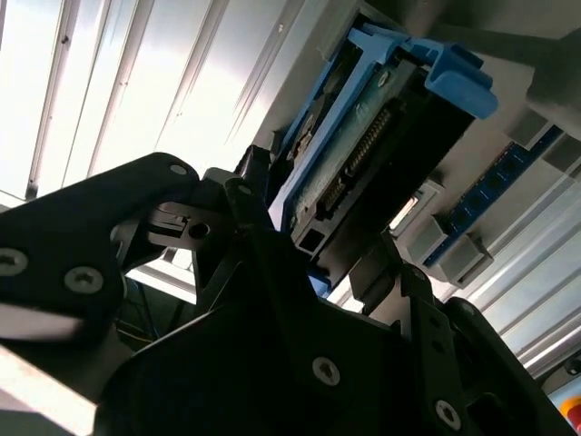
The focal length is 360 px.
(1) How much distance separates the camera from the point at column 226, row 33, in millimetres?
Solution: 223 mm
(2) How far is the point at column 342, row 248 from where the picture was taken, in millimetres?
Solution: 116 mm
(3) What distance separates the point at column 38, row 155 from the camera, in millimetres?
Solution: 270 mm
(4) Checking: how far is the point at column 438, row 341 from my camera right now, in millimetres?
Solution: 86 mm
